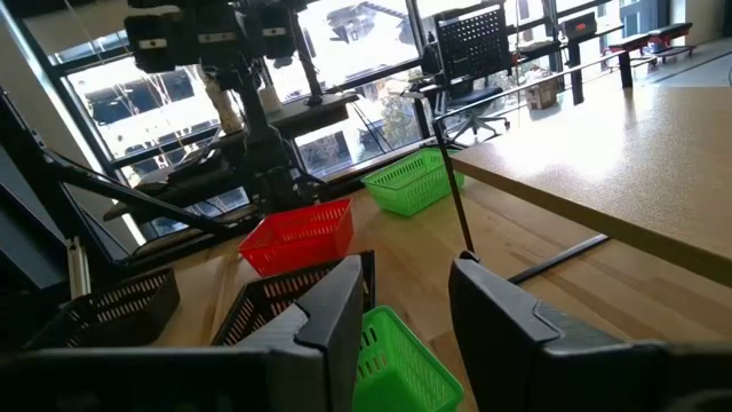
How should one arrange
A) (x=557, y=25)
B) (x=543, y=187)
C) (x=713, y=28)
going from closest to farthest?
(x=543, y=187)
(x=557, y=25)
(x=713, y=28)

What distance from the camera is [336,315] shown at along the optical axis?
68mm

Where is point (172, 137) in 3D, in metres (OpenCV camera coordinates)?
(-1.667, -0.576, 3.063)

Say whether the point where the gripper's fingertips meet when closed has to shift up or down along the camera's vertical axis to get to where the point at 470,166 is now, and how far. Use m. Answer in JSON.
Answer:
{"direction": "up", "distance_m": 0.051}

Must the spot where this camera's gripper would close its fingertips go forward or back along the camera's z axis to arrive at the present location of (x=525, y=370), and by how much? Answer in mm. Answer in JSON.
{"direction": "back", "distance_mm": 45}

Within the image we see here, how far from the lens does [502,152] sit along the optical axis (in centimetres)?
29.8

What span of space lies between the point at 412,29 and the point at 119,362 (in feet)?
11.536

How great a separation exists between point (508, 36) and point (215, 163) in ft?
6.706

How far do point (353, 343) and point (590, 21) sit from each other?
3220 millimetres

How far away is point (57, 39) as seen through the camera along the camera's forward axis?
2.754 m

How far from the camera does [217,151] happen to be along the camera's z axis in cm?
111.4

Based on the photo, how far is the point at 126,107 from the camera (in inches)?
115.22

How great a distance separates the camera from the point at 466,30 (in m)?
2.288

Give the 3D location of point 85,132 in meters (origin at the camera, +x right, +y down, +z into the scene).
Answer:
(-2.262, -0.590, 2.887)

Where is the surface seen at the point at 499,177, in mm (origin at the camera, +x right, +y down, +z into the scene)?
(88, -20, 259)

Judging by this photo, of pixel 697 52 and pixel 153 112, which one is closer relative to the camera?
pixel 153 112

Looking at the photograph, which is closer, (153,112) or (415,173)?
(415,173)

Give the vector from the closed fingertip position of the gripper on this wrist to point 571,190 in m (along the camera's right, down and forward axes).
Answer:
(0.100, -0.028, 0.097)

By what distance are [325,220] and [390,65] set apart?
2.910 m

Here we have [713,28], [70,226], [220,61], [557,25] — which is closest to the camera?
[220,61]

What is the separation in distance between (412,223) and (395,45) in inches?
117.46

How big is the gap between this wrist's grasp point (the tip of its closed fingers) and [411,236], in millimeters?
427

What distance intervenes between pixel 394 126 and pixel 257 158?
274.3 centimetres

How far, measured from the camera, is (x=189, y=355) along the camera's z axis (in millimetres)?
35

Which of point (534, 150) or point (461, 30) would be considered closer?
point (534, 150)

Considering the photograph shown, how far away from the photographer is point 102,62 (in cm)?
285.2

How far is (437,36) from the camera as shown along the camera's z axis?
2.283 metres
